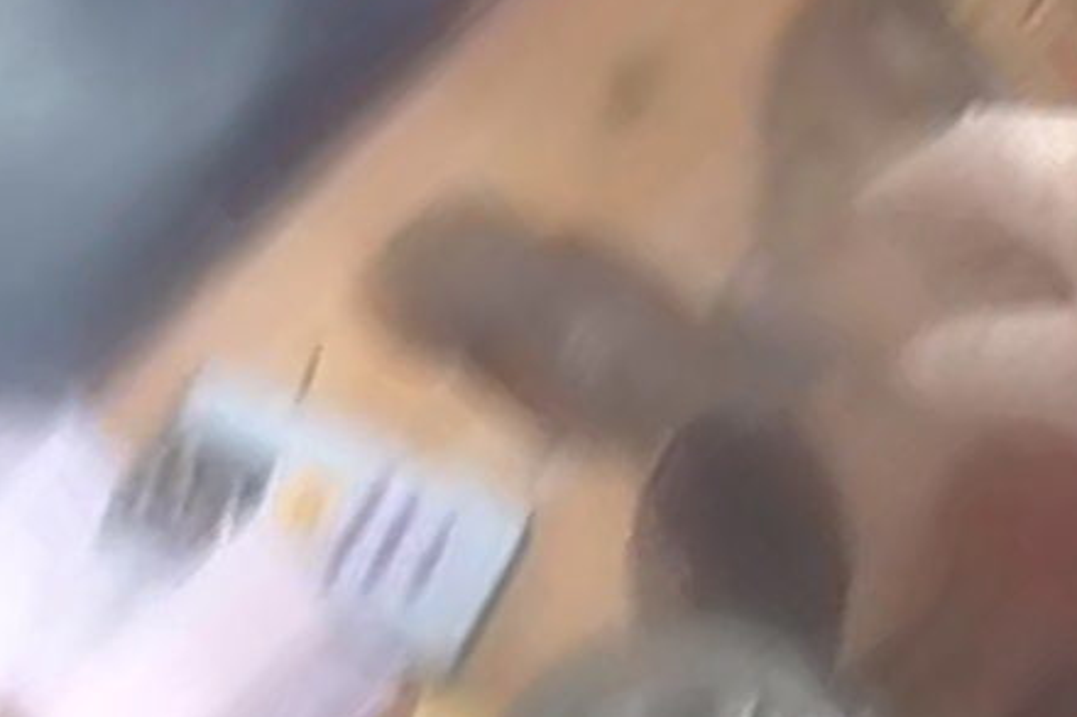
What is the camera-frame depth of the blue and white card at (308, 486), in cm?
77.1
